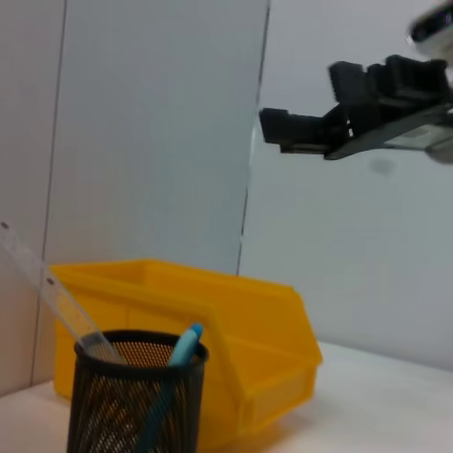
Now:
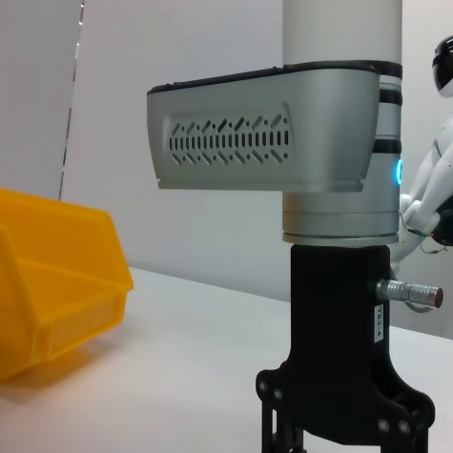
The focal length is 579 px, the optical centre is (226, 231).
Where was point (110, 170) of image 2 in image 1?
[285, 243]
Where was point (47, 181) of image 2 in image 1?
[228, 257]
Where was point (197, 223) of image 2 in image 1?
[375, 293]
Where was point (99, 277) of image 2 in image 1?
[290, 351]
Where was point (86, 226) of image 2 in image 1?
[275, 301]
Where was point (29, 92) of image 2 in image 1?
[213, 178]
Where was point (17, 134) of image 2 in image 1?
[204, 217]
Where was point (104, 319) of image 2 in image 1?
[298, 393]
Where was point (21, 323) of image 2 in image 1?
[228, 396]
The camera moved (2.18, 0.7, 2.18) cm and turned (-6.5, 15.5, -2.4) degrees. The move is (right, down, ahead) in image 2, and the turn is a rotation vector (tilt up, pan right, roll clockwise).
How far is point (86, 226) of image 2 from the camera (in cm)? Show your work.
Same point in image 1: (275, 301)
Lens distortion: small
Corrected for the turn = (275, 301) rotated by (6.5, -15.5, 2.4) degrees = (115, 234)
Disparity in x = 115 - 86 = 29 px
Pixels from centre = 115 - 226 = -111 px
Depth = (focal length · move right - pixels from centre · move ahead) / disparity = (579 · 2.18 - (-111) · 2.18) / 29 = (1262.22 - (-241.98)) / 29 = 1504.2 / 29 = 51.9 cm
